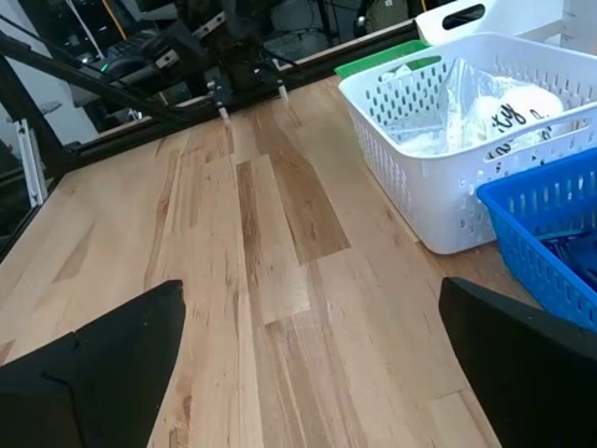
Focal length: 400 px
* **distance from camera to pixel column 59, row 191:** 64.1 centimetres
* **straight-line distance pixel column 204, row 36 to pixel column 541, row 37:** 36.4 centimetres
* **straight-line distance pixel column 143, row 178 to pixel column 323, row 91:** 31.1 centimetres
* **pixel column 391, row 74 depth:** 38.8 centimetres
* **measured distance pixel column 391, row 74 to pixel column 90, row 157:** 56.3 centimetres
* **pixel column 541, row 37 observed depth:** 36.2 centimetres
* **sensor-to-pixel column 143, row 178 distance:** 57.2 centimetres
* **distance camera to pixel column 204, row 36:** 49.3 centimetres
